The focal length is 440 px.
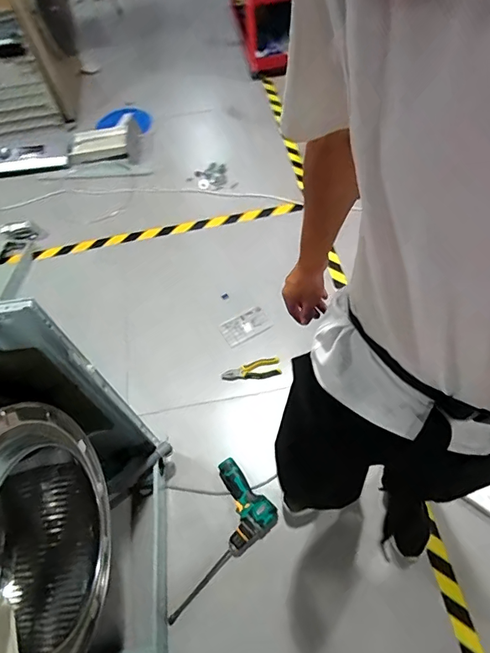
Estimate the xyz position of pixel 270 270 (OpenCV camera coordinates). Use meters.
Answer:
(0.092, -0.203, 1.593)

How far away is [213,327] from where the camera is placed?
4.980ft

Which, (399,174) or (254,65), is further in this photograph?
(254,65)

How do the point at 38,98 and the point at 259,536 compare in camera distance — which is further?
the point at 38,98

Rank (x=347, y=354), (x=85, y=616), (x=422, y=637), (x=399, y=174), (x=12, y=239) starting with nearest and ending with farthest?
(x=399, y=174) → (x=347, y=354) → (x=85, y=616) → (x=422, y=637) → (x=12, y=239)

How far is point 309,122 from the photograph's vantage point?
1.093ft

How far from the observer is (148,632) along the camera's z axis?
103.9 centimetres

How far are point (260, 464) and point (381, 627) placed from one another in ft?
1.583

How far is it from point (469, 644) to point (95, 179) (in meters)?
2.082

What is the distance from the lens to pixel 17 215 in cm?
189.3

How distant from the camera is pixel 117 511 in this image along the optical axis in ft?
4.006

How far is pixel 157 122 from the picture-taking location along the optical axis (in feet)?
7.194

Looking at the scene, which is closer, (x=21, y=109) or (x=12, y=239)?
(x=12, y=239)

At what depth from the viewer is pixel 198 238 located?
5.705 feet

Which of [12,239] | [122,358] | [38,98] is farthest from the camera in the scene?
[38,98]

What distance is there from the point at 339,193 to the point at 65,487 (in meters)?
0.931

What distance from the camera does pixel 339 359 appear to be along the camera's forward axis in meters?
0.527

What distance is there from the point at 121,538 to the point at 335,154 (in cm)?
113.4

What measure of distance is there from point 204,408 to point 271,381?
22.8 cm

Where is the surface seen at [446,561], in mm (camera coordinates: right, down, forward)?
(515, 600, 1115)

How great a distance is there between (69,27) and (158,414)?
2.121 meters

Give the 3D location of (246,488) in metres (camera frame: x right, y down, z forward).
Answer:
(0.004, 0.442, 1.193)

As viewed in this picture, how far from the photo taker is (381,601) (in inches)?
42.94
